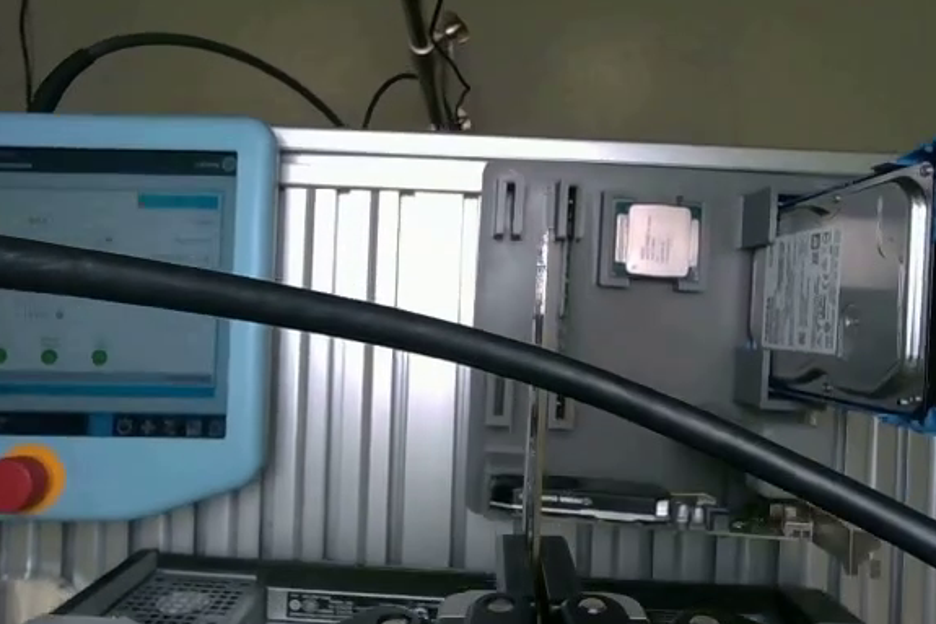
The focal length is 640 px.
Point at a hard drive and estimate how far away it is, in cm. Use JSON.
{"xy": [865, 305], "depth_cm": 27.8}
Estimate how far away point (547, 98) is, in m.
1.281
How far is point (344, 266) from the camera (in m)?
0.401
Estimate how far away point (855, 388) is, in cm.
28.1
